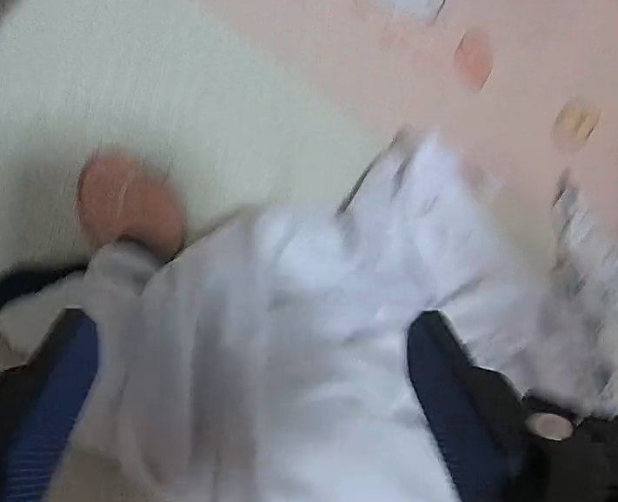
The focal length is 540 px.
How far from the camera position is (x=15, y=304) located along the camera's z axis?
14.8 centimetres

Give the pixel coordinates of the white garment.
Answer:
(344,344)

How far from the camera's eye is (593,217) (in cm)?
65.8

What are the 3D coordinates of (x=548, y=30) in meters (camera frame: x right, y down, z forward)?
(0.294, -0.249, 0.556)

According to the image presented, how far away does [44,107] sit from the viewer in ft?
0.58

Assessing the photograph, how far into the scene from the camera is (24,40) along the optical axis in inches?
6.99

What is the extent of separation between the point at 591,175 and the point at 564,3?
0.794 ft

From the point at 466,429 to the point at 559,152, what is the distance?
65.3 cm

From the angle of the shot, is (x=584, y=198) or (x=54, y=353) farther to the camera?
(x=584, y=198)

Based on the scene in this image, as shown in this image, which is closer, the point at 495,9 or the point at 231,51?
the point at 231,51

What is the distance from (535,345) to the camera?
409 millimetres

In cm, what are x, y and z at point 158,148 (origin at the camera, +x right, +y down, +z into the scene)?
(-6.2, -4.2, 21.2)

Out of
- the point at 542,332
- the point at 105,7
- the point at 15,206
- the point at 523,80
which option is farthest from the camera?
the point at 523,80

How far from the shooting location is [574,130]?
64.5 cm

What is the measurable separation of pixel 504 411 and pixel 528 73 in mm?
598

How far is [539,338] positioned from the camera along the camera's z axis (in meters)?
0.42

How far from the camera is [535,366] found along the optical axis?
39.8cm

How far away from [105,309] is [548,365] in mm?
376
